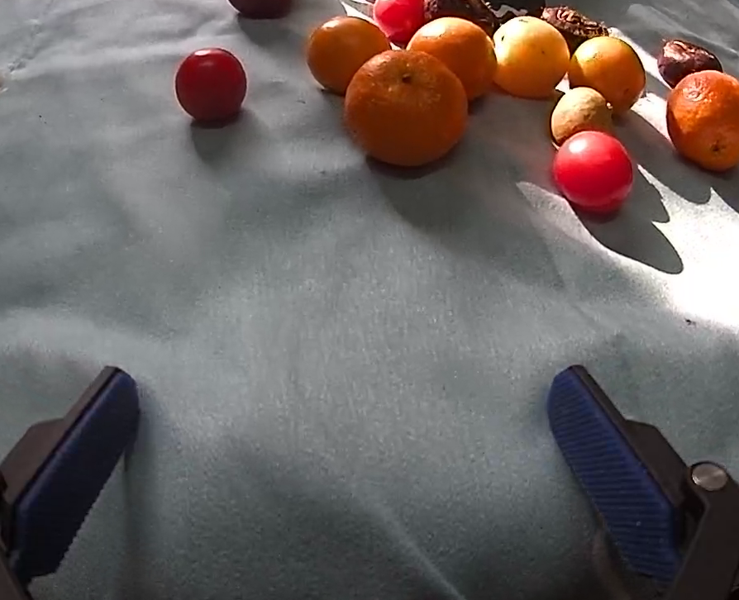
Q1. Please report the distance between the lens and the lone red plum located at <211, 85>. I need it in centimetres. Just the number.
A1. 18.0

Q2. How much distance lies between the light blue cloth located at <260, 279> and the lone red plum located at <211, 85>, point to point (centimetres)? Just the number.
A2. 8.6

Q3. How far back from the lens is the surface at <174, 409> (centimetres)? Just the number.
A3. 12.1

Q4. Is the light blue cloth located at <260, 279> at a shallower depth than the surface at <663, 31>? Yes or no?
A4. yes

